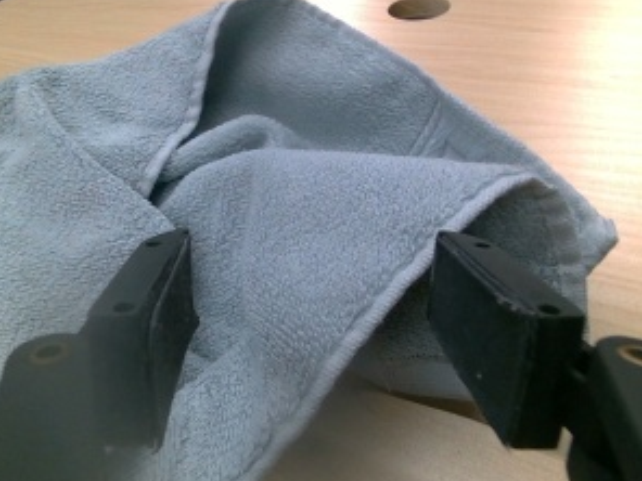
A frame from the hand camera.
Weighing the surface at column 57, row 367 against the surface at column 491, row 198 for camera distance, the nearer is the surface at column 57, row 367.
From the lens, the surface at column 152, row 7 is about 47.8 centimeters away.
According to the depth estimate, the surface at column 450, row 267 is 9.6 centimeters from the camera.
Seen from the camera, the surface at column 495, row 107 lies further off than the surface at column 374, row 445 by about 12.7 centimeters.
